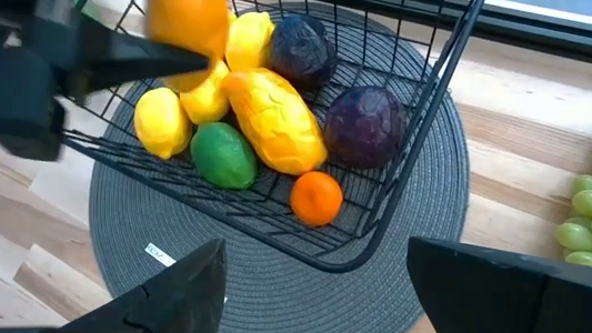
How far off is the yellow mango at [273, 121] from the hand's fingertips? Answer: Looks like 201 mm.
